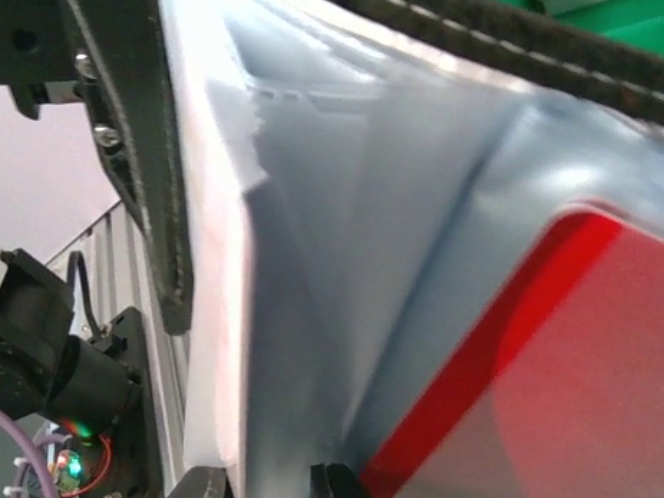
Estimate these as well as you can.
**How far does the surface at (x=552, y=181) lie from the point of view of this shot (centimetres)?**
7.2

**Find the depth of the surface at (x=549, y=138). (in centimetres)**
7.0

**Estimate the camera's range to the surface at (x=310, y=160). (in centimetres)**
7.6

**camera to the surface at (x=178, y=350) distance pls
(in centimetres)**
47.4

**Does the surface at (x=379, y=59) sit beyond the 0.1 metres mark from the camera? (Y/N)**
N

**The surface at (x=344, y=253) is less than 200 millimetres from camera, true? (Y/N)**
Y

